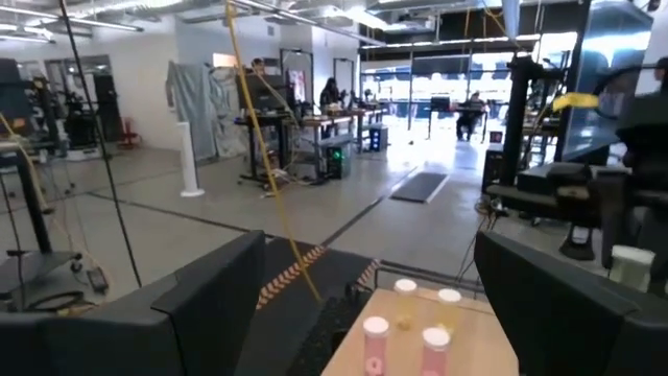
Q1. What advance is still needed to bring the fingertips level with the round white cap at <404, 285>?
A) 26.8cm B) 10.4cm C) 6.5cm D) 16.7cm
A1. A

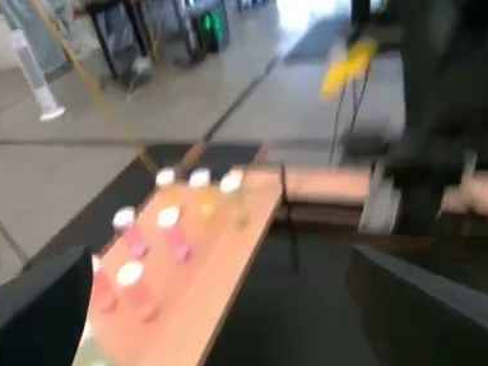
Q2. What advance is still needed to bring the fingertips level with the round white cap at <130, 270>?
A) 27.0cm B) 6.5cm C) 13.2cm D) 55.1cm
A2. A

